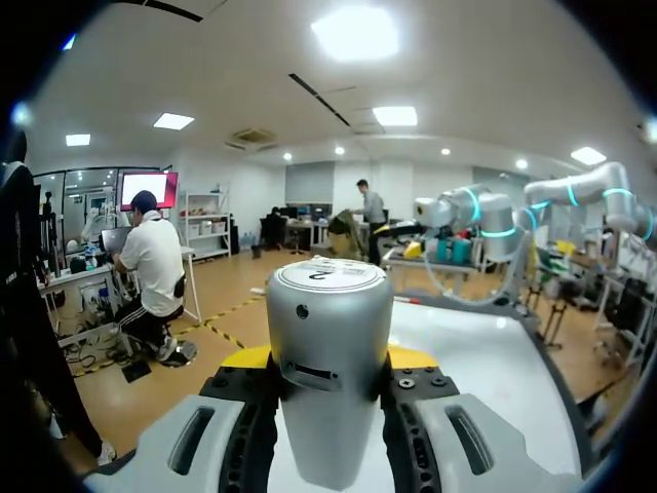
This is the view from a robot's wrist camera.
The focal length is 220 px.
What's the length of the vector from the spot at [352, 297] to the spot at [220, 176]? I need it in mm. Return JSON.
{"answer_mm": 5390}
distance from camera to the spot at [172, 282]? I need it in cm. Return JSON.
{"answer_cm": 111}
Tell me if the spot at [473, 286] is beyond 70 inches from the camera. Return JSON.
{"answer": true}
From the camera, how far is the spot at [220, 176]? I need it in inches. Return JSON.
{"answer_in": 172}
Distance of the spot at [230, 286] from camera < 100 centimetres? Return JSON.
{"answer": false}
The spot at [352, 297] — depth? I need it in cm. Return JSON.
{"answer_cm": 7}
